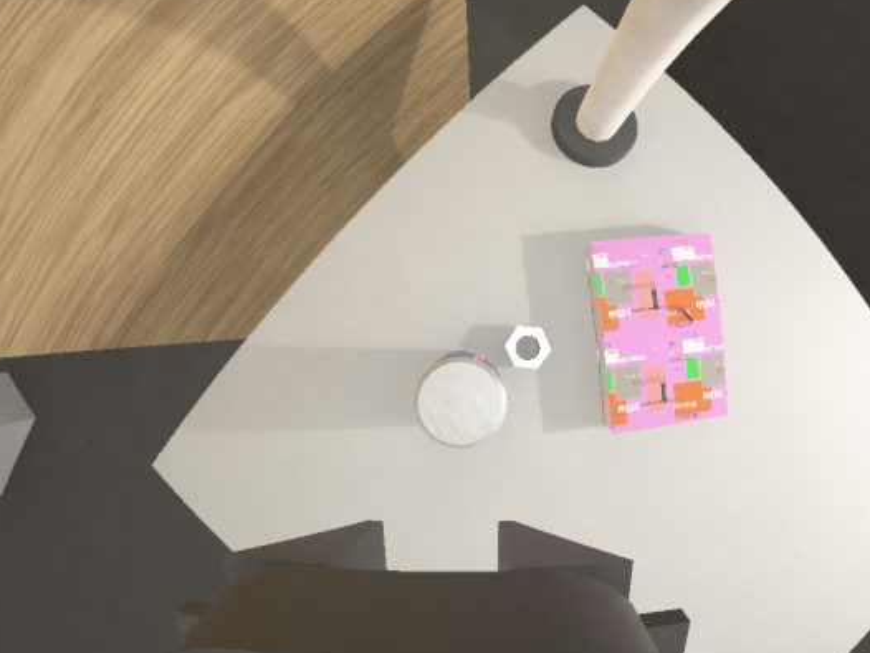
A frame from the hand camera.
Query: What movement along the gripper's own three axes takes its tips to the book located at (652, 331)?
(1) right 18 centimeters / up 5 centimeters / forward 34 centimeters (2) left 18 centimeters / down 5 centimeters / forward 34 centimeters (3) left 18 centimeters / up 5 centimeters / forward 34 centimeters (4) right 18 centimeters / down 5 centimeters / forward 34 centimeters
Result: (1)
Query: How far are the pincers' tips from the nut located at (540, 352)?
(1) 63 centimeters (2) 20 centimeters (3) 36 centimeters
Result: (3)
Query: would 30 centimeters of forward travel leave the gripper short of the can located at (460, 400)
(1) No (2) Yes
Result: (1)
Query: 60 centimeters forward along the gripper axis — would that still leave it short of the point at (554, 389)?
(1) No (2) Yes
Result: (1)
Query: How far forward along the approach axis does the point at (544, 212) sit relative to the gripper's fingertips?
(1) 37 centimeters (2) 55 centimeters
Result: (1)
Query: How far should I advance the hand so its fingertips are level with the point at (536, 281)?
(1) 37 centimeters (2) 22 centimeters
Result: (1)
Query: how far left right up down to get on the point at (544, 212)
(1) left 8 centimeters / up 17 centimeters (2) left 8 centimeters / down 17 centimeters (3) right 8 centimeters / down 17 centimeters (4) right 8 centimeters / up 17 centimeters
Result: (4)
